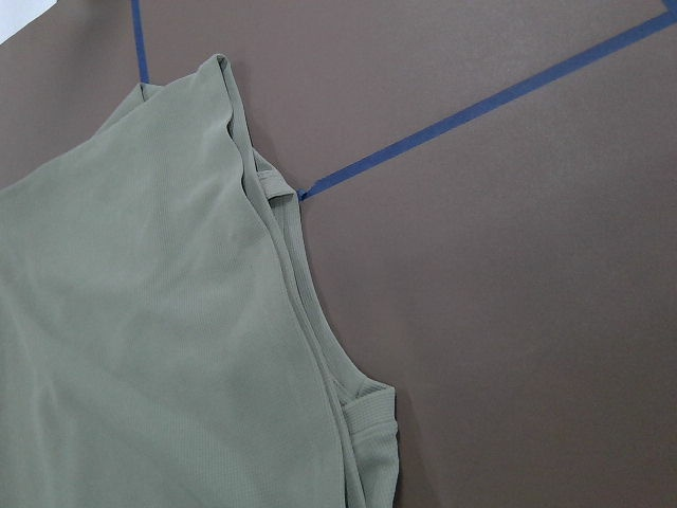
Of the spot at 298,430 and the spot at 255,37, the camera is farther from the spot at 255,37.
The camera is separated from the spot at 141,109 by 46.7 centimeters.
The distance between the lens and the spot at 304,284 is 34.6 centimeters.
The spot at 533,461 lies at roughly 25.9 centimeters from the camera.
